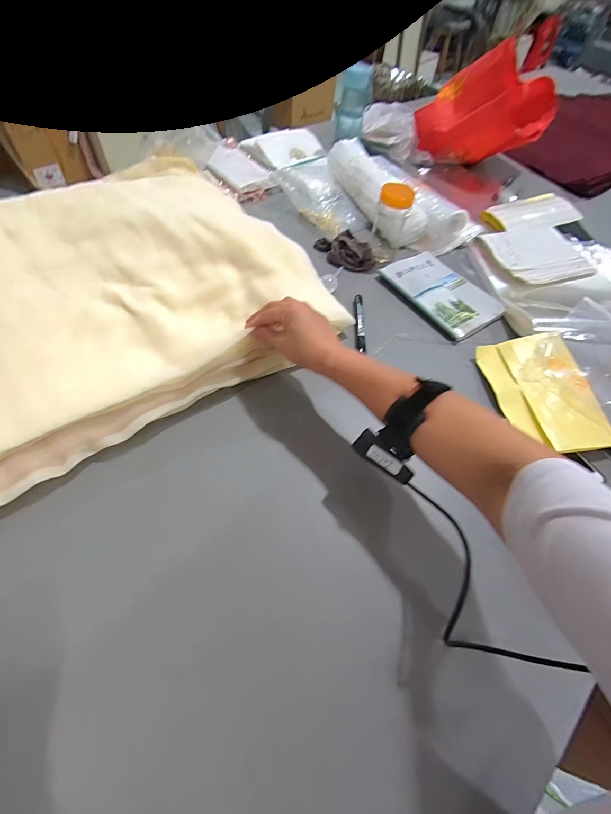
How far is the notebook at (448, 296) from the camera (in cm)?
66.2
